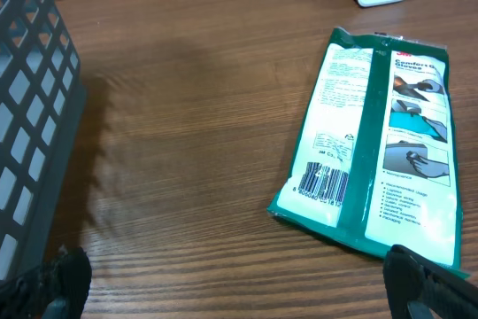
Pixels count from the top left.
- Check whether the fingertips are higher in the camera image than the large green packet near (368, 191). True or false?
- False.
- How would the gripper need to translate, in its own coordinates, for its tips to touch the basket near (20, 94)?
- You'd move 6.4 inches to the left, 0.9 inches up and 5.5 inches forward.
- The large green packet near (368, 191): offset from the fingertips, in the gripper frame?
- In the gripper's frame, the offset from the fingertips to the large green packet near (368, 191) is 4.0 inches to the right, 2.0 inches down and 4.8 inches forward.
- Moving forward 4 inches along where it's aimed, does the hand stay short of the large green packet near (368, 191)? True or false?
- true
